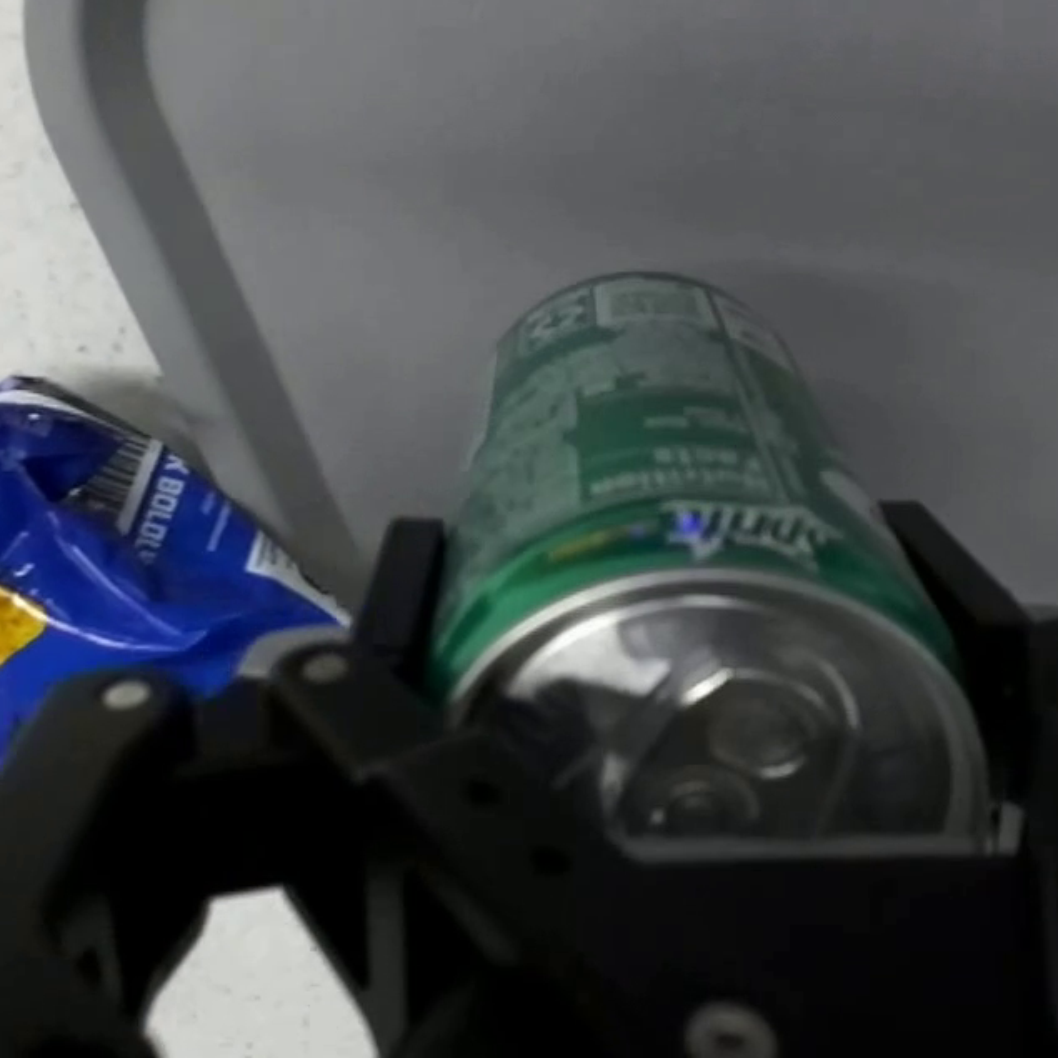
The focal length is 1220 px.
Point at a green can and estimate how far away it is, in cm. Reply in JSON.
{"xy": [693, 638], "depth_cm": 12.1}
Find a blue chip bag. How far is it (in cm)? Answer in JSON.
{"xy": [42, 555], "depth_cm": 26.3}
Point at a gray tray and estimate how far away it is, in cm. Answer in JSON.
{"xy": [1035, 110], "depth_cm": 25.0}
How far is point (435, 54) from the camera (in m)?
0.251
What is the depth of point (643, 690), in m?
0.123
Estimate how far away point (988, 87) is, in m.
0.248
